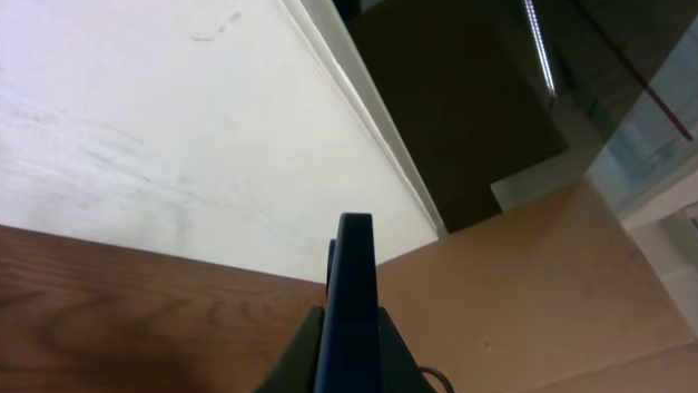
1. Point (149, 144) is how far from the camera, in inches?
12.7
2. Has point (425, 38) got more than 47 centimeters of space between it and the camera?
yes
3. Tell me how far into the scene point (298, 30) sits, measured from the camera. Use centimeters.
26.8
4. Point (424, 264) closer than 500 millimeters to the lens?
no
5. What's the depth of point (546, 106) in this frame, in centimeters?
89.0
